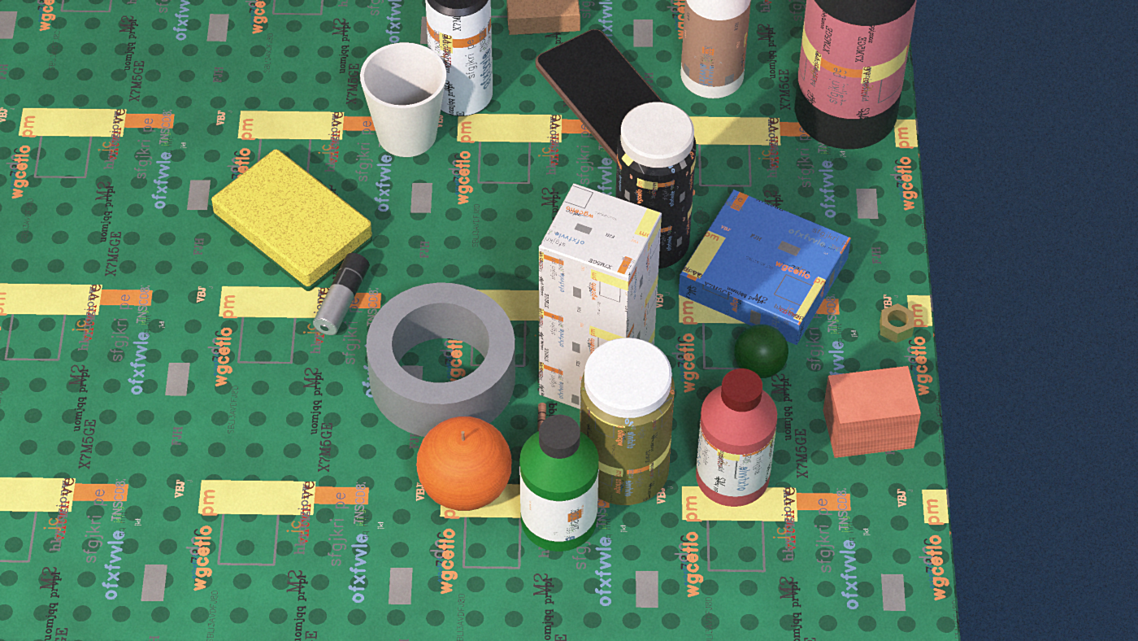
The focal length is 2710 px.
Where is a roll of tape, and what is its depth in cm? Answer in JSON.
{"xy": [434, 321], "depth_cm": 214.6}
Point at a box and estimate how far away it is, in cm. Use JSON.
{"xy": [764, 266], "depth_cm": 217.3}
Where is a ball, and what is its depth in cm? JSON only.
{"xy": [762, 350], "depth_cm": 211.3}
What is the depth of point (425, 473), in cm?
203.6
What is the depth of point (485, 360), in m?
2.10
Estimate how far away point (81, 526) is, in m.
2.06
